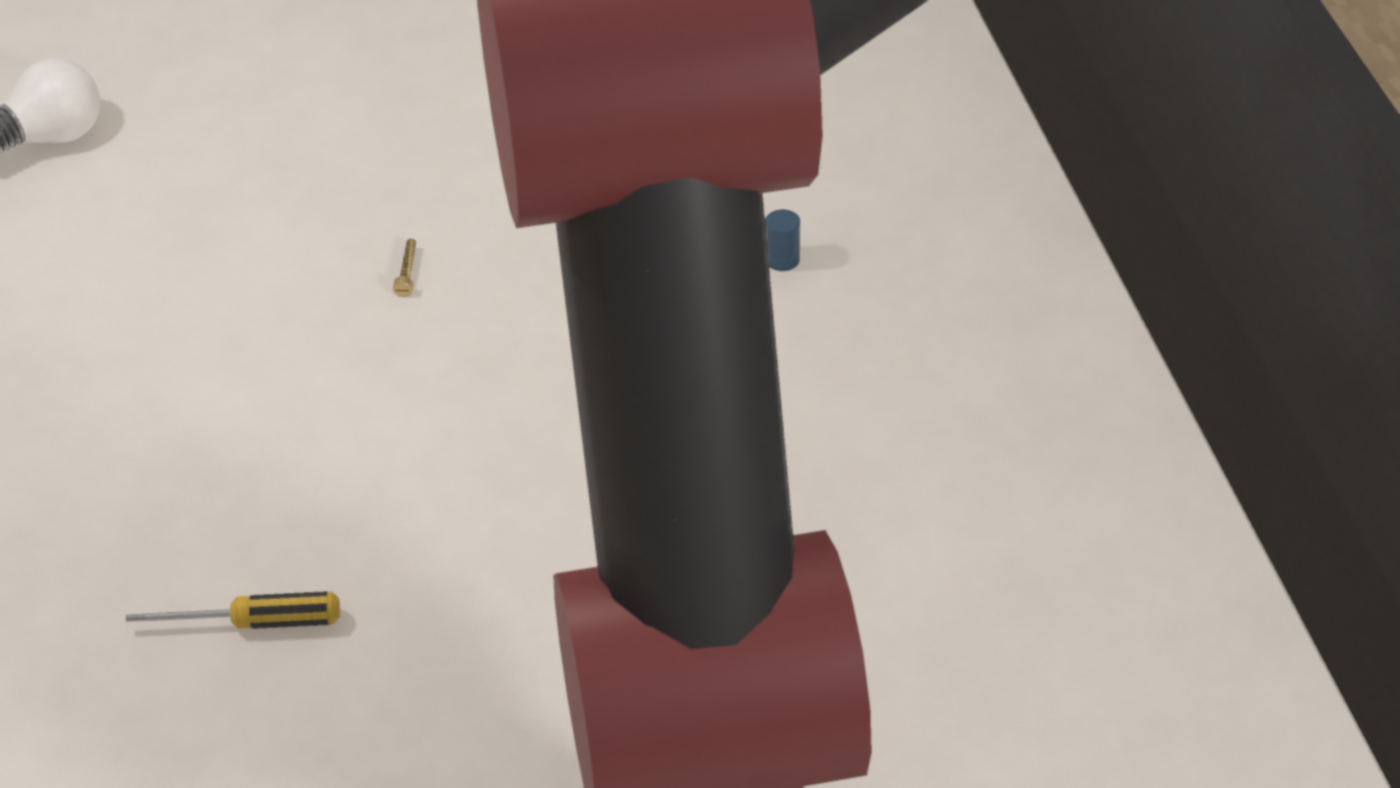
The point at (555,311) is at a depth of 1.42 m.
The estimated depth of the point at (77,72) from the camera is 1.51 m.
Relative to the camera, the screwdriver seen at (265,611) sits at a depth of 1.25 m.
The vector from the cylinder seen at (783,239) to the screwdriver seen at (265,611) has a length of 0.37 m.
